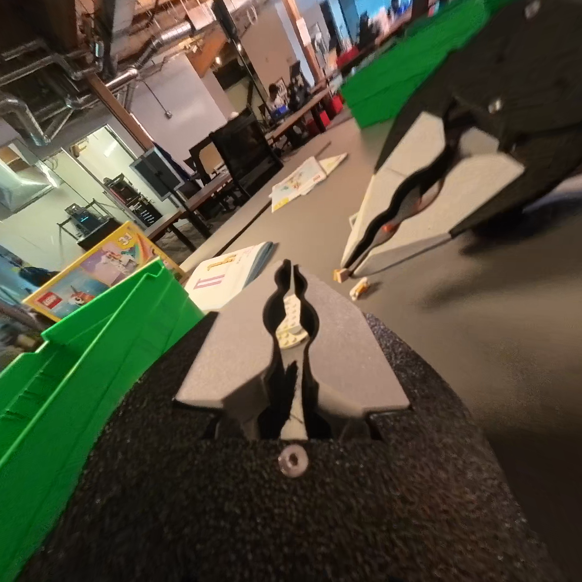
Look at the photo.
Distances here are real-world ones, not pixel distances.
point-to-point distance point (197, 29)–point (10, 128): 146.9 in
point (376, 76) depth: 18.3 in
point (432, 294) z distance from camera: 6.9 in
point (496, 212) depth value: 4.9 in
measured distance point (238, 325) to point (376, 76): 23.4 in
